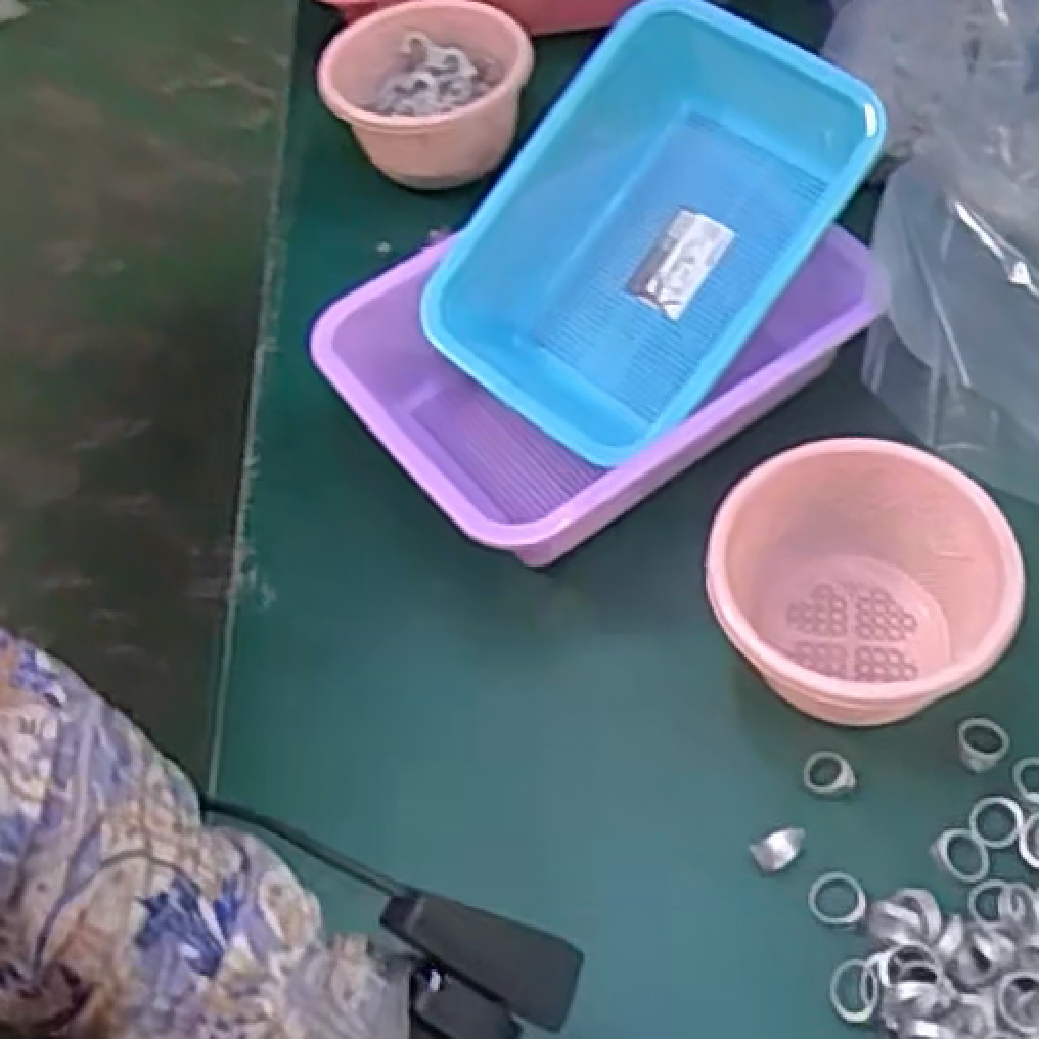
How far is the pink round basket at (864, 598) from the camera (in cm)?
64.0
